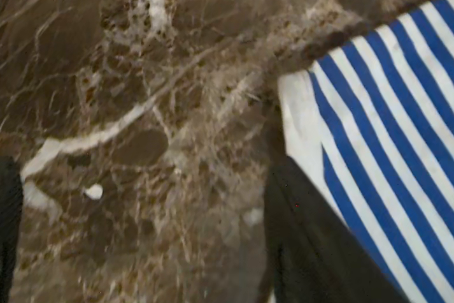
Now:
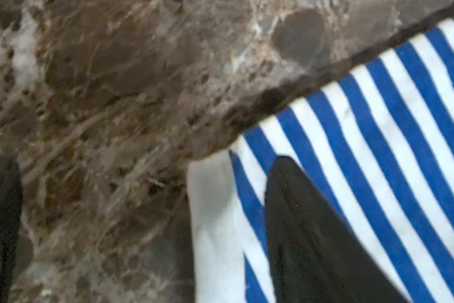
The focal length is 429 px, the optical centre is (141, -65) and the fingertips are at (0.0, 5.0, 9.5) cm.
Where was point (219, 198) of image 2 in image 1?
[302, 104]
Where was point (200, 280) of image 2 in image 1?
[290, 162]
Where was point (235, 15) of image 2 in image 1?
out of view
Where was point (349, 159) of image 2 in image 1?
[399, 82]
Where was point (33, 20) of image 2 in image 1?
out of view
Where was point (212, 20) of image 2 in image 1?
out of view
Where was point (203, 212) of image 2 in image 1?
[291, 112]
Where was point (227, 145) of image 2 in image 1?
[306, 68]
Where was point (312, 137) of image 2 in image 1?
[370, 65]
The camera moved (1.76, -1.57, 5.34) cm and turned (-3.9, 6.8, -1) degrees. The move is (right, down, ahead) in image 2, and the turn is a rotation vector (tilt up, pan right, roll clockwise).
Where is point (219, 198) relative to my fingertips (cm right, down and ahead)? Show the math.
Match in image 1: (302, 104)
Lens distortion: small
Without the rotation = (302, 104) rotated by (3.9, -6.8, 1) degrees = (241, 68)
Parallax in y = 68 - 198 = -130 px
Pixels from centre = 68 - (-65) = 133 px
Depth = (focal length * move down - pixels from centre * move ahead) / parallax = (429 * (-1.57) - 133 * 5.34) / (-130) = (-673.53 - 710.22) / (-130) = -1383.75 / (-130) = 10.6 cm
Right of the camera ≈ 1.9 cm
Down from the camera ≈ 6.1 cm
From the fingertips = (right, down, depth) - fingertips = (1.9, 6.1, 10.6) - (0.0, 5.0, 9.5) = (1.9, 1.1, 1.1) cm
If I closed now, would that point be between the fingertips? maybe
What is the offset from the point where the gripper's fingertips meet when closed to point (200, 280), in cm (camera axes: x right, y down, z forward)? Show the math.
Match in image 1: (290, 162)
Lens distortion: small
Without the rotation = (290, 162) rotated by (3.9, -6.8, 1) degrees = (228, 121)
Parallax in y = 121 - 280 = -159 px
Pixels from centre = 121 - (-65) = 186 px
Depth = (focal length * move down - pixels from centre * move ahead) / parallax = (429 * (-1.57) - 186 * 5.34) / (-159) = (-673.53 - 993.24) / (-159) = -1666.77 / (-159) = 10.5 cm
Right of the camera ≈ 1.4 cm
Down from the camera ≈ 7.9 cm
From the fingertips = (right, down, depth) - fingertips = (1.4, 7.9, 10.5) - (0.0, 5.0, 9.5) = (1.4, 2.9, 1.0) cm
If I closed now, would that point be between the fingertips? no
